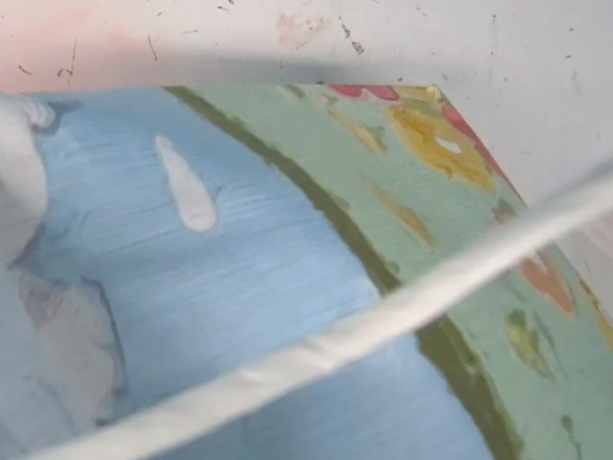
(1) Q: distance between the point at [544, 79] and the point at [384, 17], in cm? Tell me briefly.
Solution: Around 9.3 centimetres, point to point.
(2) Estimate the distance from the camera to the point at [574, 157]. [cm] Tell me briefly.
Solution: 38.9 centimetres, roughly.
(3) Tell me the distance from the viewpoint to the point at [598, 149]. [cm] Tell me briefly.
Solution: The point at [598, 149] sits about 39.3 centimetres away.
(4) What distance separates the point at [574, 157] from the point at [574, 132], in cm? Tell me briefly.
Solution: About 1.4 centimetres, straight-line.
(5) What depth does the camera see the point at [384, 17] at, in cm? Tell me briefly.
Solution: 40.3 centimetres or so.
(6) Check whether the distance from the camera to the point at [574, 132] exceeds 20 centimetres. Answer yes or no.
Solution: yes
